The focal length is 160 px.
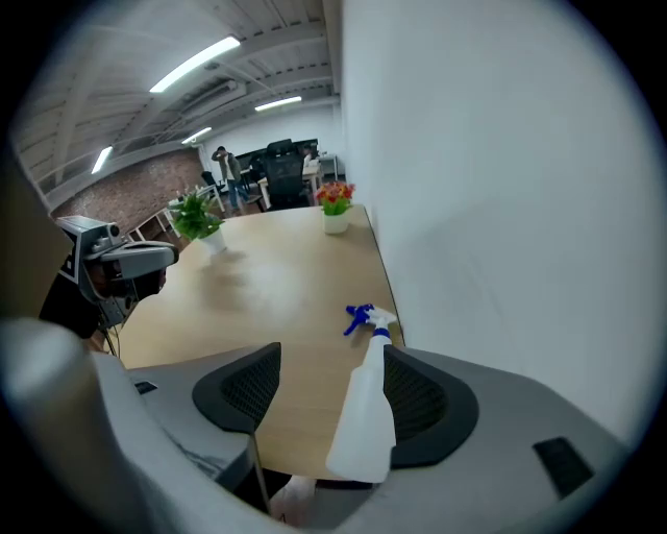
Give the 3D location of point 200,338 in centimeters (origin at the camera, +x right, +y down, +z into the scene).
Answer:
(-37.2, 20.7, 34.9)

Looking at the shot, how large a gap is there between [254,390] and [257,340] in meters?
0.341

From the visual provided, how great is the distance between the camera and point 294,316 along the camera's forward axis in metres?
0.397

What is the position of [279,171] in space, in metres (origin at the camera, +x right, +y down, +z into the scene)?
(-0.672, -1.242, 1.835)

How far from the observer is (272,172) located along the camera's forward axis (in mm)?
1850

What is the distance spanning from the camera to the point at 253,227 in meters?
0.794

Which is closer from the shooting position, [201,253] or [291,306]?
[291,306]

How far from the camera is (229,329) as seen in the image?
373 mm

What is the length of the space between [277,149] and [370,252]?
2.073m

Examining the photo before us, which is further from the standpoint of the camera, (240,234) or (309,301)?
(240,234)

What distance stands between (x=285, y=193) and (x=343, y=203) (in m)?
1.660

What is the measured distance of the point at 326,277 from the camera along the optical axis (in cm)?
48.8

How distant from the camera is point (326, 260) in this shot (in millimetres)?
550

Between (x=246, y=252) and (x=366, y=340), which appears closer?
(x=366, y=340)

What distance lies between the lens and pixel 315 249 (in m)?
0.602

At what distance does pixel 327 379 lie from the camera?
0.279m

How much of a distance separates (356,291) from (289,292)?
199 mm
